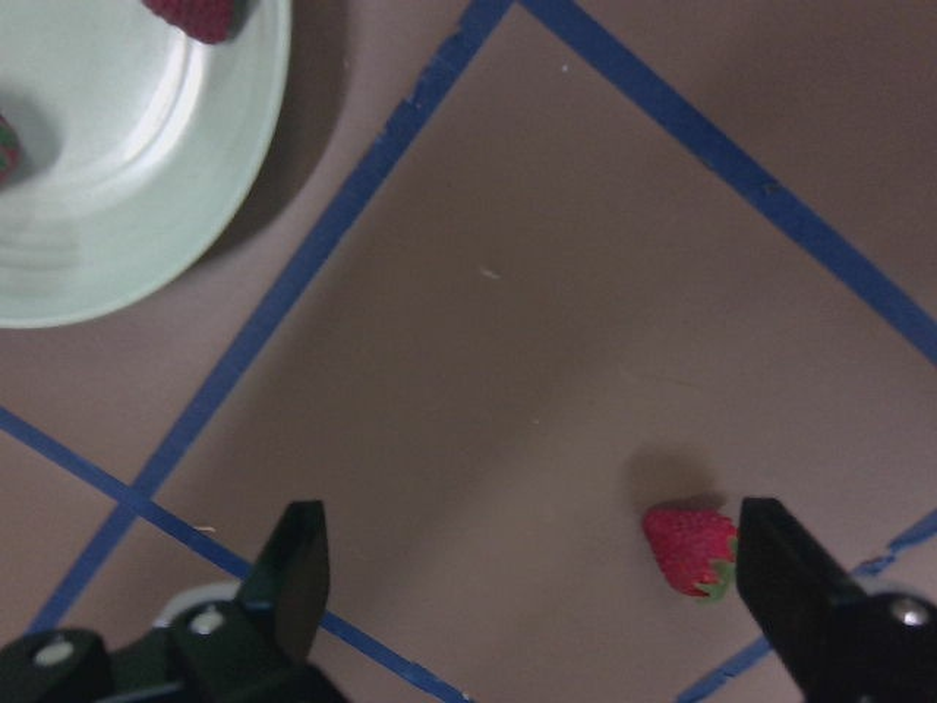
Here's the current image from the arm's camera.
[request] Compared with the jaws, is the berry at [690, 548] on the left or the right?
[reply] right
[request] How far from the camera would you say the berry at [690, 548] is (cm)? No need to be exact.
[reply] 23 centimetres
